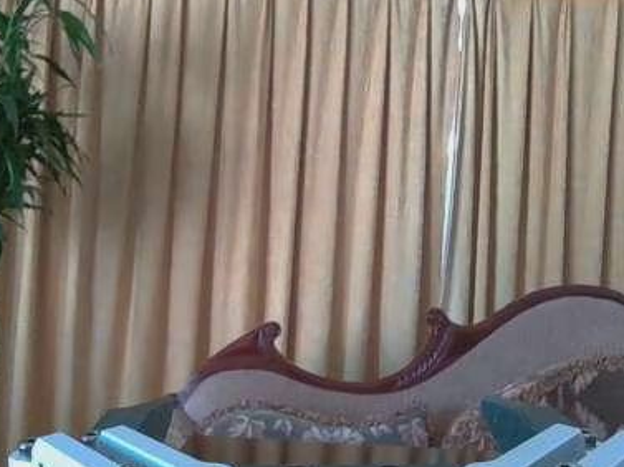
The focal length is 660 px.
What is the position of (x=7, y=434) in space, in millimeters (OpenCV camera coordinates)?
(-1237, 817, 2576)

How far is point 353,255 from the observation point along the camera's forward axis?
9.006 ft

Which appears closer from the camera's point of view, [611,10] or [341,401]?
[341,401]

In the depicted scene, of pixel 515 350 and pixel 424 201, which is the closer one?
pixel 515 350

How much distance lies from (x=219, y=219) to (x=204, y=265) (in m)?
0.207

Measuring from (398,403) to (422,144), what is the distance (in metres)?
1.160

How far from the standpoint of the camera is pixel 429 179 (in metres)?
2.791

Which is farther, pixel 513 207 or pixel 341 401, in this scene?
pixel 513 207

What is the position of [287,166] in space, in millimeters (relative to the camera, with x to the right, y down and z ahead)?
(-105, -280, 2746)

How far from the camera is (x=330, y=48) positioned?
2795 mm

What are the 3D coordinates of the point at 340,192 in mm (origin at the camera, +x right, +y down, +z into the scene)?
(118, -171, 2784)

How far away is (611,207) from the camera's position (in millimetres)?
2866

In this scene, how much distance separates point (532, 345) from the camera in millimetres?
2167

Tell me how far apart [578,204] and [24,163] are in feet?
7.282

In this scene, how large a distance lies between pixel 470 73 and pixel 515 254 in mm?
793

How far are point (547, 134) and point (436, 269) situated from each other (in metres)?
0.772

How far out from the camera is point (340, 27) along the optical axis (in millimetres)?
2793

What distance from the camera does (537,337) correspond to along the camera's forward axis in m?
2.177

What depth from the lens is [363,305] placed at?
273.2 cm

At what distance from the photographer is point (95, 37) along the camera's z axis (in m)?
2.731

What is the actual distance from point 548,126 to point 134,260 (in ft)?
6.137
